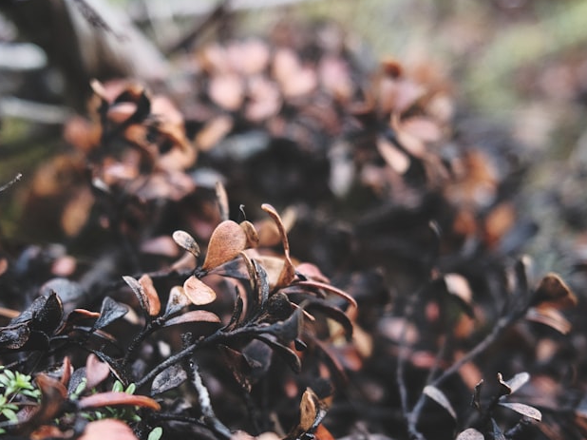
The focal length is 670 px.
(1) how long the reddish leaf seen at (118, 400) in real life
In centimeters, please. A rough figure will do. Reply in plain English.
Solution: The estimated length of the reddish leaf seen at (118, 400) is 2cm.
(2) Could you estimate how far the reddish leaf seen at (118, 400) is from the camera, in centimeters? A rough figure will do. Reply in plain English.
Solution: The reddish leaf seen at (118, 400) has a depth from the camera of 17cm.
